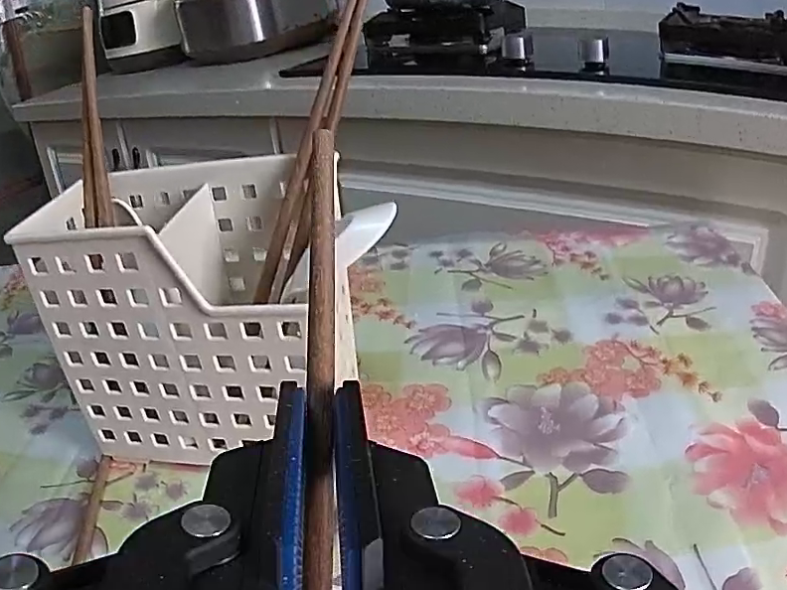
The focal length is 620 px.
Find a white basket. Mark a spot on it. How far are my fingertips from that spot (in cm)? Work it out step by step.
Where the fingertips would meet: pixel (321, 422), depth ~ 12.9 cm
White basket: pixel (177, 374), depth ~ 28.4 cm
Forward = object depth - fingertip depth = 28.4 - 12.9 = 15.5 cm
Right of the fingertips ~ -6.8 cm
Down from the fingertips ~ 2.1 cm
Straight-line distance = sqrt(forward**2 + right**2 + down**2) = sqrt(15.5**2 + (-6.8)**2 + 2.1**2) = 17.1 cm
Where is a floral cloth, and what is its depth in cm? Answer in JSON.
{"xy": [597, 392], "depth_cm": 32.7}
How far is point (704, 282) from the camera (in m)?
0.408
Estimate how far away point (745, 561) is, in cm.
20.0
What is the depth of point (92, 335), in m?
0.286
